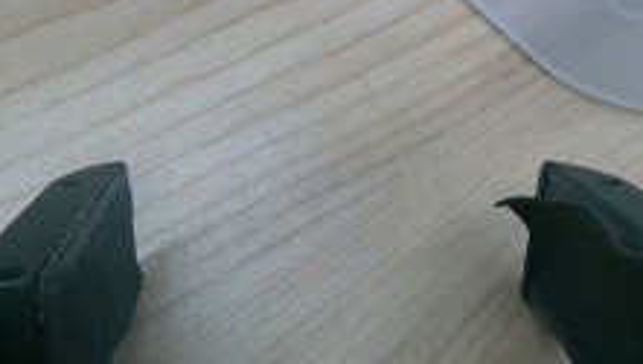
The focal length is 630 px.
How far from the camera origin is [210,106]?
0.123 meters

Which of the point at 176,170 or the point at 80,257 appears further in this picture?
the point at 176,170

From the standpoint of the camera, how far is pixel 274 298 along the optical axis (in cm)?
10.6

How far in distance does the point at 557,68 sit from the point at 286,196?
0.062 metres

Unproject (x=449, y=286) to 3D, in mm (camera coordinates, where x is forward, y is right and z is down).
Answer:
(109, 22, 18)

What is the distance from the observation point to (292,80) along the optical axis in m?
0.127

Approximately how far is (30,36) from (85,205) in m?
0.063

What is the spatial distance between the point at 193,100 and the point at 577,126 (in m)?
0.075

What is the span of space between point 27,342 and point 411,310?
0.062 metres

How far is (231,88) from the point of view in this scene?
125 millimetres

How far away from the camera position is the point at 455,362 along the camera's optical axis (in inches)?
4.04

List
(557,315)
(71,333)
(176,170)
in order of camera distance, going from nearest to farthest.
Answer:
(71,333)
(557,315)
(176,170)

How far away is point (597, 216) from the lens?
0.271 feet

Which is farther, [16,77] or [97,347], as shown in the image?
[16,77]

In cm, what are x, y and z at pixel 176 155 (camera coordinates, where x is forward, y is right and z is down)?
(11.8, -2.7, -0.5)

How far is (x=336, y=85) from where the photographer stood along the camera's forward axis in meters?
0.127

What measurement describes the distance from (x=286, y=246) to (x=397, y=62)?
0.151ft

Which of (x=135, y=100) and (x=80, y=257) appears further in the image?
(x=135, y=100)

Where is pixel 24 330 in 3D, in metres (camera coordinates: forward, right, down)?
(0.065, -0.032, 0.016)

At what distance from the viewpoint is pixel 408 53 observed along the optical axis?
0.132 metres

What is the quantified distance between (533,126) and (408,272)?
0.132ft

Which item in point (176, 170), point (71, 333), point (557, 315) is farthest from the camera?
point (176, 170)

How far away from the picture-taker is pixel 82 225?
78mm
